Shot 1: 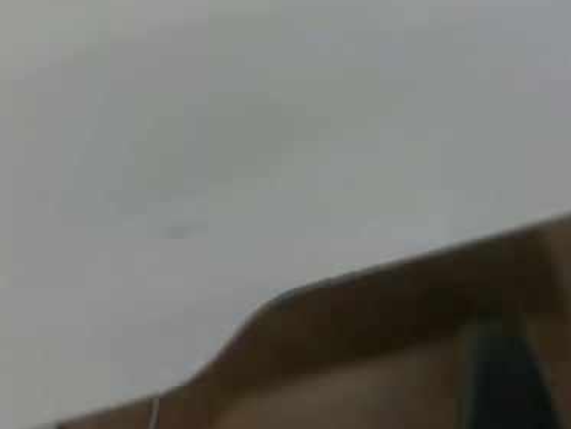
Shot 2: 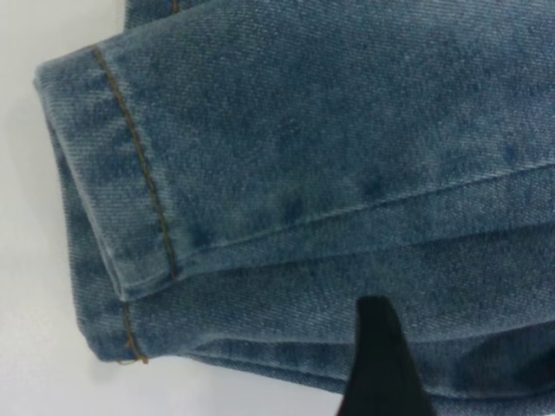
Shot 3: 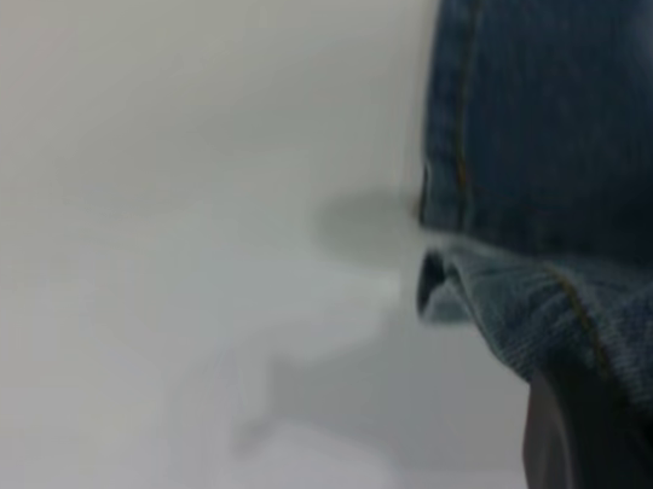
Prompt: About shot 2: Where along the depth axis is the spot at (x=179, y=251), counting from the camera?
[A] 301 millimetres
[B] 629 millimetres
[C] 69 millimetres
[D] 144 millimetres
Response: D

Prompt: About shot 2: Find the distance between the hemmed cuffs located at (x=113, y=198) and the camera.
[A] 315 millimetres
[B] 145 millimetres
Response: B

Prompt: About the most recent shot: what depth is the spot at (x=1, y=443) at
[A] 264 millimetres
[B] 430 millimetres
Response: A

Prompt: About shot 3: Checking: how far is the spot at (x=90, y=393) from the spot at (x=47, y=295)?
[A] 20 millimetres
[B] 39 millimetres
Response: B

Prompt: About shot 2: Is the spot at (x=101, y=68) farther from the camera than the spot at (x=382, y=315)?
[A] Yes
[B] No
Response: A

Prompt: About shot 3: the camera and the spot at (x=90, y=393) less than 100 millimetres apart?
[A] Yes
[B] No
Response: B

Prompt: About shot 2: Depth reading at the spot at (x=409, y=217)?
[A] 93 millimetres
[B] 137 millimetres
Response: B

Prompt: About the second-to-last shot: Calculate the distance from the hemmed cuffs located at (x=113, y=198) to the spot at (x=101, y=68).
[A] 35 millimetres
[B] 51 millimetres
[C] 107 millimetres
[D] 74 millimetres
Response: A

